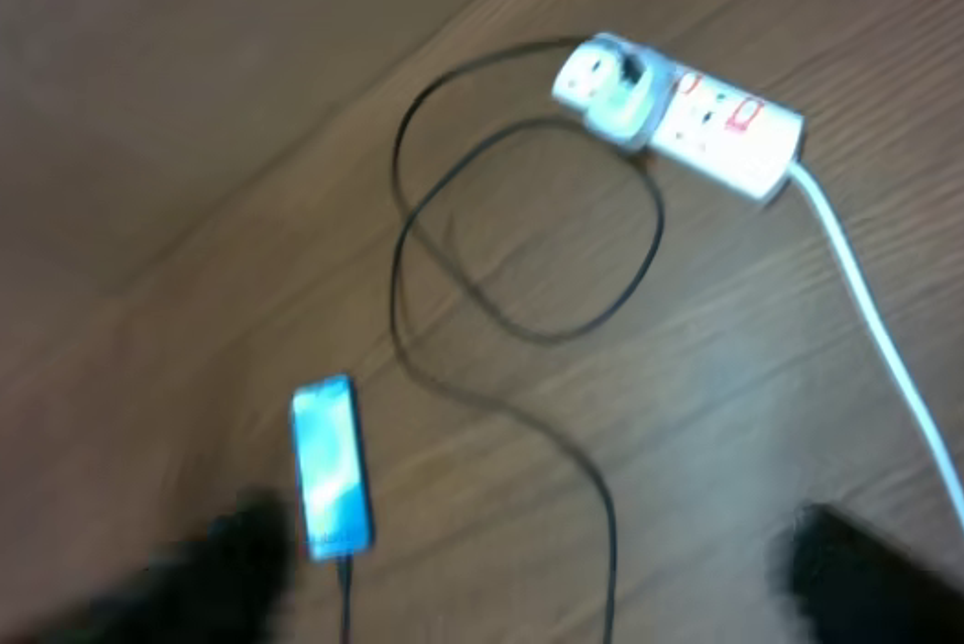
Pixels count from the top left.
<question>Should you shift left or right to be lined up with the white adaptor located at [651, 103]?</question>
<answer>Right.</answer>
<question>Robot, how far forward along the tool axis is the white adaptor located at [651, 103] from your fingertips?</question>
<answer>About 15.4 in.</answer>
